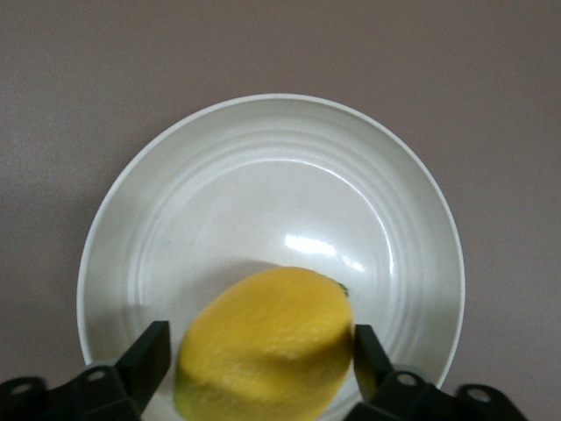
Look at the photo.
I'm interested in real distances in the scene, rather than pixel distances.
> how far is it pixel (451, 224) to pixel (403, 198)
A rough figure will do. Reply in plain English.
A straight line from pixel (451, 224) to pixel (403, 198) would be 3 cm long.
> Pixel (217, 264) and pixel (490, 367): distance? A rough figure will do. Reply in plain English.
Going straight from pixel (217, 264) to pixel (490, 367) covers 19 cm.
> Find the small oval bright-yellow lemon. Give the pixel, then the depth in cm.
(267, 345), 13 cm
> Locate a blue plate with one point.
There isn't a blue plate in this view.
